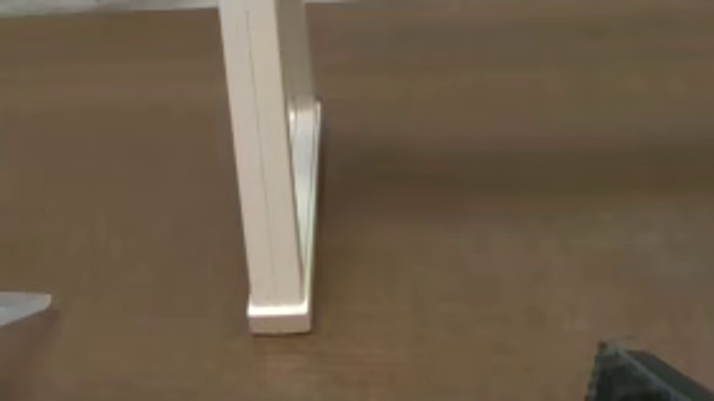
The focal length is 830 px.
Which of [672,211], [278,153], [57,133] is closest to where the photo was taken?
[278,153]

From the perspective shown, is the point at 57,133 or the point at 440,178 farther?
the point at 57,133

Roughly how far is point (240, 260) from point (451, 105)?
0.17 meters

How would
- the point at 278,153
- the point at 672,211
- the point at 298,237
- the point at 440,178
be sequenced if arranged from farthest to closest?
1. the point at 440,178
2. the point at 672,211
3. the point at 298,237
4. the point at 278,153

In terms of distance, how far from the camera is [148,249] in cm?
40.3

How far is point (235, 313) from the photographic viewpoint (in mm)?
366

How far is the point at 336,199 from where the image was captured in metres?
0.43

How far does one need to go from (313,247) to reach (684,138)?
0.21m

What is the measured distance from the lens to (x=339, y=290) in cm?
37.4

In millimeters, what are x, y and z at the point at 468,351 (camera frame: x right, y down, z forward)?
(43, 59, 343)

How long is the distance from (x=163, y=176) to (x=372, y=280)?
0.470 ft

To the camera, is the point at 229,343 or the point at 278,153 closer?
the point at 278,153

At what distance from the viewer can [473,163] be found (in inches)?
17.53

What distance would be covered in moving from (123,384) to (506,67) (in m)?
0.31

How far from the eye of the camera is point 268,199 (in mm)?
330

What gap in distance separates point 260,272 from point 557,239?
0.14 metres

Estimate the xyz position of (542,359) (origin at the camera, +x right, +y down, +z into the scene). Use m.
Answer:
(0.070, 0.060, 0.337)

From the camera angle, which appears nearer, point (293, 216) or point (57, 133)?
point (293, 216)

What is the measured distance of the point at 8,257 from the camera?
15.88 inches

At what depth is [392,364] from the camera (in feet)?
1.11

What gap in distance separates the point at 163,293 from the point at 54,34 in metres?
0.32

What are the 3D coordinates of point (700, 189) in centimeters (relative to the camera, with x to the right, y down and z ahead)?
(16.4, -0.7, 41.7)

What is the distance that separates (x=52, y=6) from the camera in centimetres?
64.2
